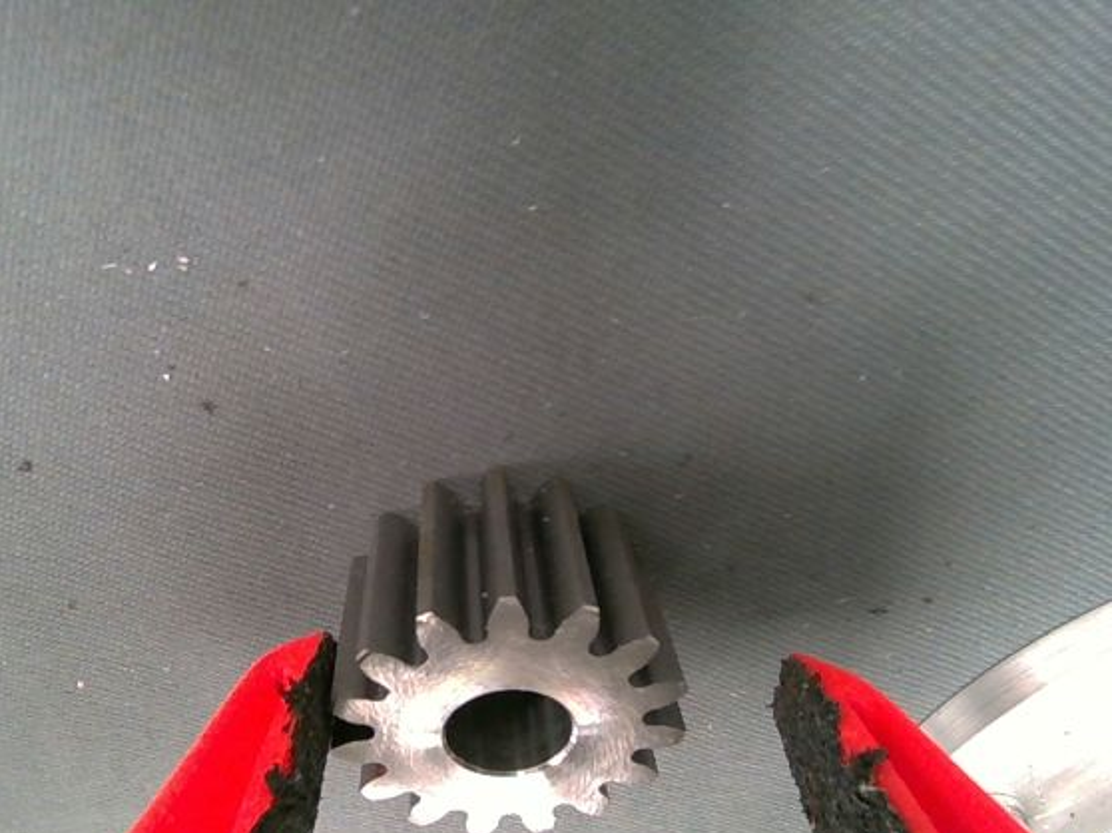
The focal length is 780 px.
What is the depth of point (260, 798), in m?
0.07
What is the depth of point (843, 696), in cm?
8.6
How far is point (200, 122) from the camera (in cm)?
7.4
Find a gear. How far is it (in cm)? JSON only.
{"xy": [507, 682], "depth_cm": 8.4}
